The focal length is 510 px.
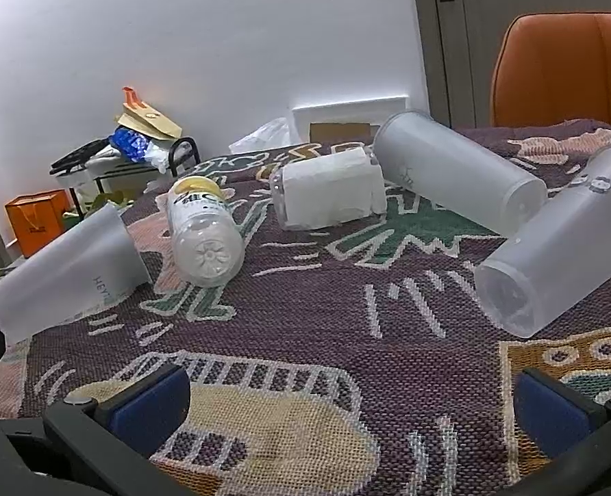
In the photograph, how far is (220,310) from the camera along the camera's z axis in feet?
1.288

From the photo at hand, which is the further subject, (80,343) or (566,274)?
(80,343)

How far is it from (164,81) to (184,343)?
190.7cm

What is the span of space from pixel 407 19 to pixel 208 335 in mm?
1627

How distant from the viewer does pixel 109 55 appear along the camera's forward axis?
202.7cm

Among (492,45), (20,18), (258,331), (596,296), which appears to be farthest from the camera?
(20,18)

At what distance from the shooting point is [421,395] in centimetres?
27.0

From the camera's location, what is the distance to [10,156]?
2450mm

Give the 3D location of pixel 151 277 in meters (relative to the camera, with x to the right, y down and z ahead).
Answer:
(-0.145, 0.027, 0.465)

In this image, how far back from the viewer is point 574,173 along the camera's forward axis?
485 millimetres

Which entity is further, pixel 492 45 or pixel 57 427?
pixel 492 45

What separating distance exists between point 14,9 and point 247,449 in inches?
102.35

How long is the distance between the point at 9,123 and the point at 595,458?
2.895 metres

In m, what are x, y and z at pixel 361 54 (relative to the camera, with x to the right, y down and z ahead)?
(0.196, -0.710, 1.773)

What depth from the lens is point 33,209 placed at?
7.889ft

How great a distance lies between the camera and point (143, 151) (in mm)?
1960

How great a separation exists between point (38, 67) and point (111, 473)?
261.5 cm

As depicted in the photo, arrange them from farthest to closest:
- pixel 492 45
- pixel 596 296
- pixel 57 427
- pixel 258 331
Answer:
pixel 492 45, pixel 258 331, pixel 596 296, pixel 57 427

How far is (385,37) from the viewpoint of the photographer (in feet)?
5.643

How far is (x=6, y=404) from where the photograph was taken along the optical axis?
1.055ft

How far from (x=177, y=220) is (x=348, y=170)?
157 mm

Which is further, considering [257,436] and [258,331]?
[258,331]

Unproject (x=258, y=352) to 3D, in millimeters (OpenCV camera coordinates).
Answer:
(-32, 70, 338)
